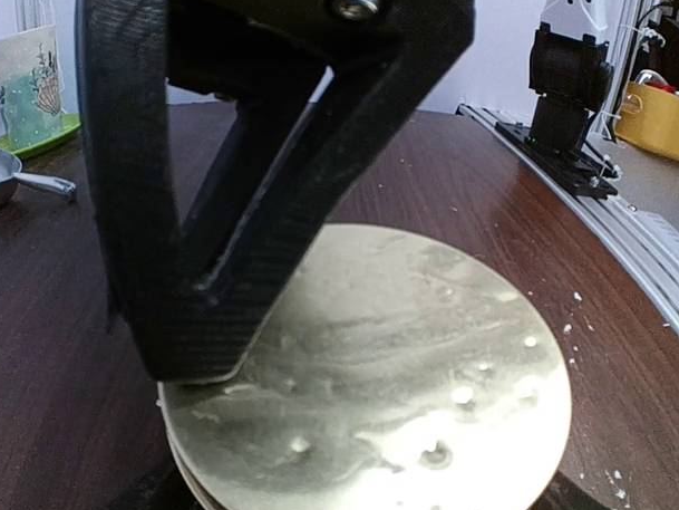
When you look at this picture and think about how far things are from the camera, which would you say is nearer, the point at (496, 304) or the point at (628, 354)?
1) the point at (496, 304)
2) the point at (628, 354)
1
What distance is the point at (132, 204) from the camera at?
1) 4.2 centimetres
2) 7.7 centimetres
1
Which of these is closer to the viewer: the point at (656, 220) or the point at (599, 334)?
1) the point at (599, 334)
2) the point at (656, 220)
1
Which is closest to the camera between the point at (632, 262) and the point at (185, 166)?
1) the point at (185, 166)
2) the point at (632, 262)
2
